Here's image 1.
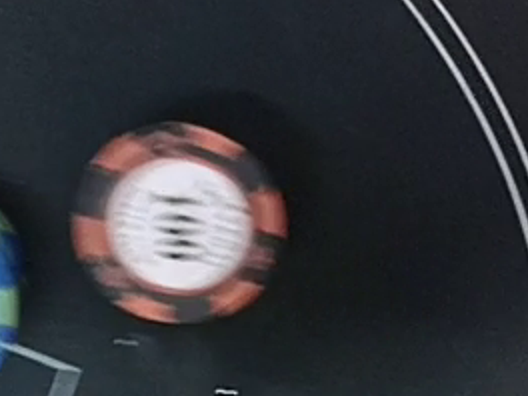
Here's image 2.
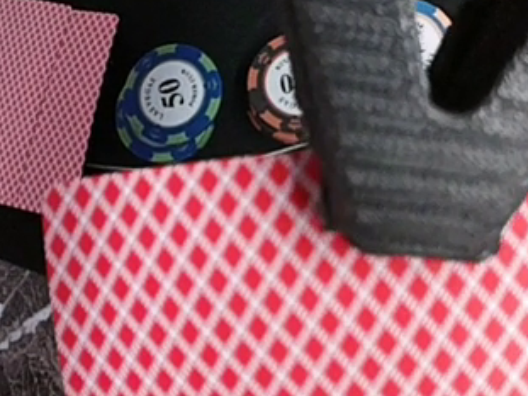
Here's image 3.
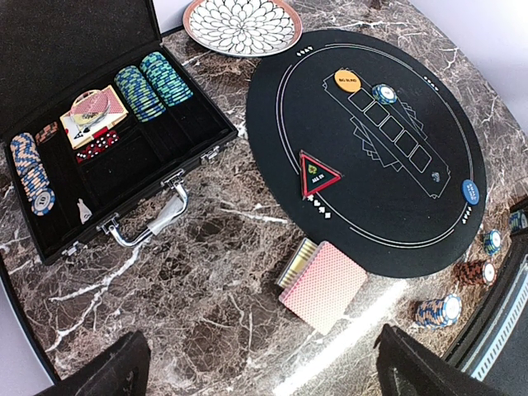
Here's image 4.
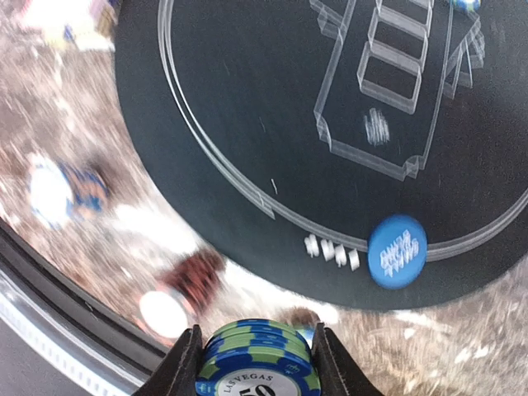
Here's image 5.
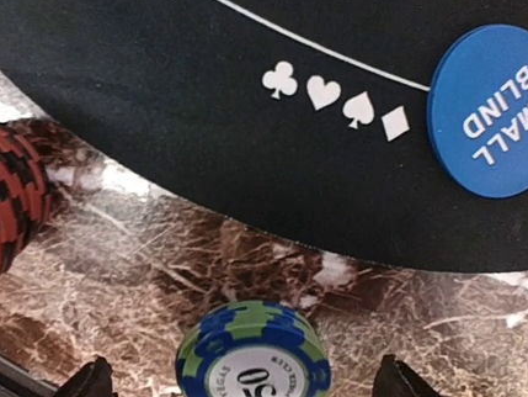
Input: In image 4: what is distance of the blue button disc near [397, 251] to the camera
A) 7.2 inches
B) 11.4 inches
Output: A) 7.2 inches
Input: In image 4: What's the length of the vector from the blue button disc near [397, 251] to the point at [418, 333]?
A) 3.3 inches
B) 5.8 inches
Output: A) 3.3 inches
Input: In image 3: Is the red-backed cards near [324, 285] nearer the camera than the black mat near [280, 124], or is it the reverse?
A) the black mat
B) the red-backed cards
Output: B) the red-backed cards
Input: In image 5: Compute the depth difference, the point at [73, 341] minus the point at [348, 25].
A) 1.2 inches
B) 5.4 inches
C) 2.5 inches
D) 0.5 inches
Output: A) 1.2 inches
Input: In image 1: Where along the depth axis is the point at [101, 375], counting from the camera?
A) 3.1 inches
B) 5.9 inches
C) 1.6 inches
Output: B) 5.9 inches
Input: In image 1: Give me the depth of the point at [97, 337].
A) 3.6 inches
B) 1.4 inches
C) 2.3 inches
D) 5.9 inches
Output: D) 5.9 inches
